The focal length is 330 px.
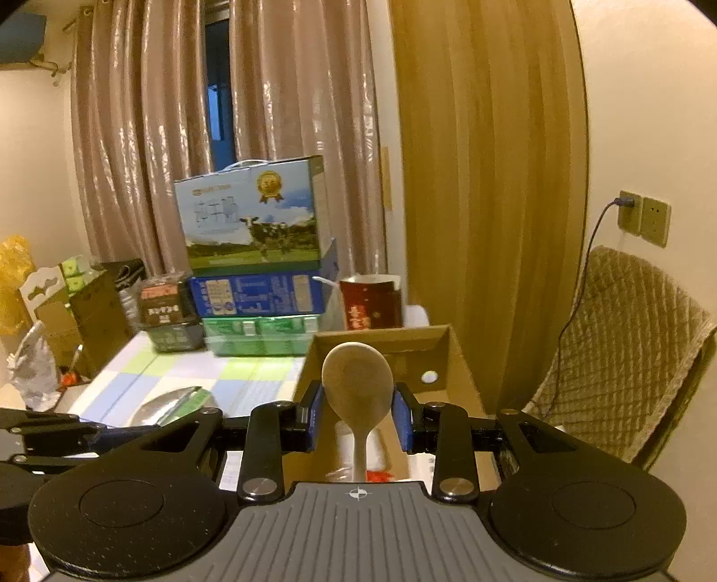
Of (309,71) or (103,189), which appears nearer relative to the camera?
(309,71)

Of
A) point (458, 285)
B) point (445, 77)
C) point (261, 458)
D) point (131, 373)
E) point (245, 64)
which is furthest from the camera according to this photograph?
point (245, 64)

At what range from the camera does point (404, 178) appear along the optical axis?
712mm

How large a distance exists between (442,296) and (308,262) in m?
0.39

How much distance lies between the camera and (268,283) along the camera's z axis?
62.0 cm

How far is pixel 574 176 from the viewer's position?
26.75 inches

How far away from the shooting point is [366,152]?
4.648 ft

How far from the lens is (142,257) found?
5.224 feet

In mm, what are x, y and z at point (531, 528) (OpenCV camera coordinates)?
(29, 36, 42)

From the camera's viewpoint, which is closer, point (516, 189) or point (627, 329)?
point (627, 329)

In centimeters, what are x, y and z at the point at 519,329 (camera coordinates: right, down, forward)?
(46.0, 5.5, 87.9)

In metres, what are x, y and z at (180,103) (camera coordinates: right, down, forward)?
(-0.876, -1.024, 1.266)

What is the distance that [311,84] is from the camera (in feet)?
4.25

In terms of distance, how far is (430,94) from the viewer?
62.0cm

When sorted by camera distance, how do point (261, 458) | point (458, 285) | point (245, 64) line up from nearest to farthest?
point (261, 458) < point (458, 285) < point (245, 64)

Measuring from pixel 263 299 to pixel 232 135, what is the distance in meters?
1.21

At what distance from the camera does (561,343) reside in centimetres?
78.0

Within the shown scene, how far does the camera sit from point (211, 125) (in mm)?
1327

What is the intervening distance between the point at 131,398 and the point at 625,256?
1093mm

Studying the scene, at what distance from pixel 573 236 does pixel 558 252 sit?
6.5 cm

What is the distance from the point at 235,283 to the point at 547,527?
65.0 centimetres

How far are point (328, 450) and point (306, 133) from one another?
1.44m

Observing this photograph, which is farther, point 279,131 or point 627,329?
point 279,131
